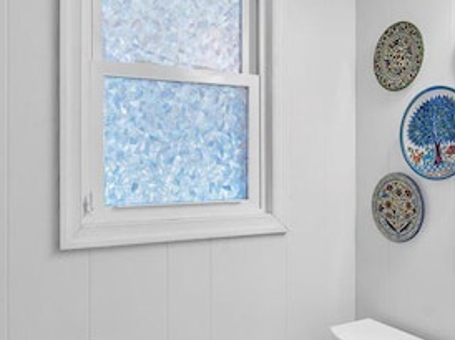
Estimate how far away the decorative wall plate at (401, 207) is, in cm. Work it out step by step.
Edges: (398, 171), (398, 243)
Real span ≈ 23.9 cm
Apparent span = 243 - 171 = 72 px
Focal length ≈ 490 px
Distance = focal length × real span / apparent span = 490 × 23.9 / 72 = 162.7 cm
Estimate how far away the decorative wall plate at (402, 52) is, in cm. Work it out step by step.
Edges: (398, 21), (398, 92)
Real span ≈ 23.6 cm
Apparent span = 92 - 21 = 71 px
Distance = focal length × real span / apparent span = 490 × 23.6 / 71 = 162.9 cm
